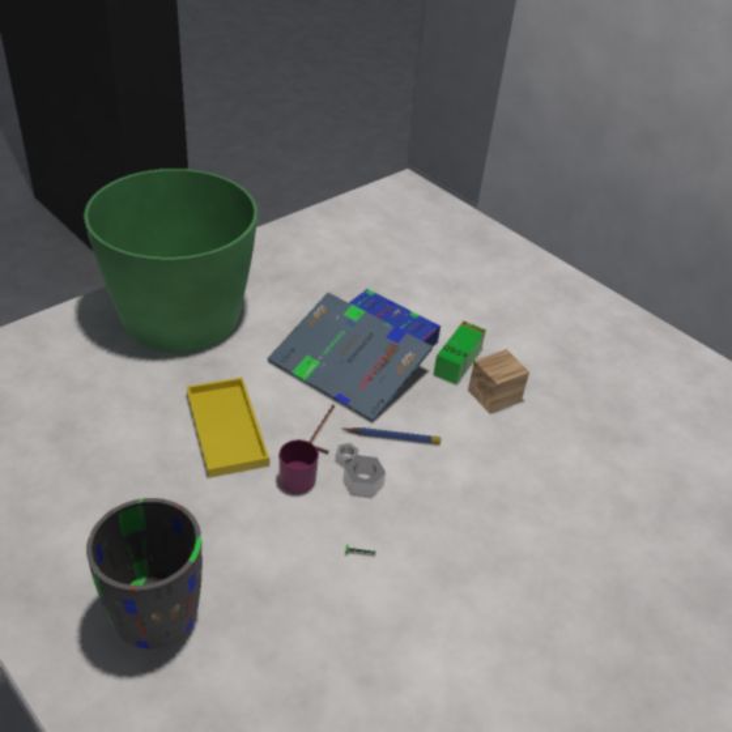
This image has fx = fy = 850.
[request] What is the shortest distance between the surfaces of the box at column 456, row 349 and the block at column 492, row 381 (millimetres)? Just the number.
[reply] 13
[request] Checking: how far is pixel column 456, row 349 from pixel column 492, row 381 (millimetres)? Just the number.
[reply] 63
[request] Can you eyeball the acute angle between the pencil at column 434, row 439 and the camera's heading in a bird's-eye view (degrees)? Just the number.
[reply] 89
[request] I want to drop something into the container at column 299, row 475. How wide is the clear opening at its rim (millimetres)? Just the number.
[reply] 32
